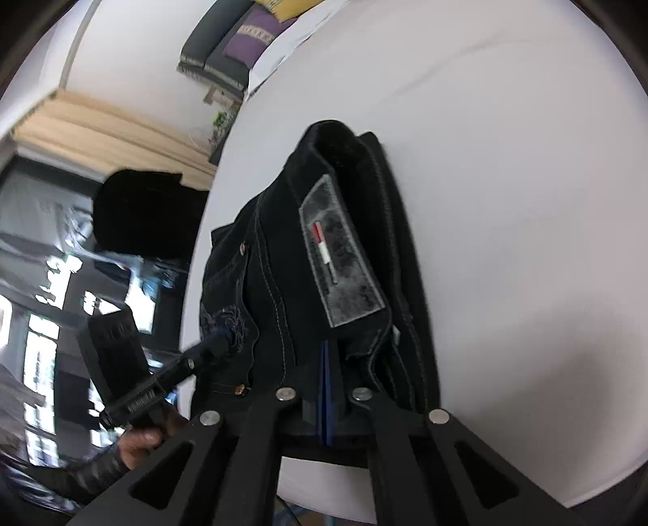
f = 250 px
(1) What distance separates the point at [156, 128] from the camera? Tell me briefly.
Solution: 1425 mm from the camera.
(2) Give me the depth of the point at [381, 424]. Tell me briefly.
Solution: Roughly 68 mm.
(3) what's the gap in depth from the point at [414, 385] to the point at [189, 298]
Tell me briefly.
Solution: 377 mm.
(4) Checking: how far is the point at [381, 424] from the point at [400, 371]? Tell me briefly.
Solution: ~55 mm
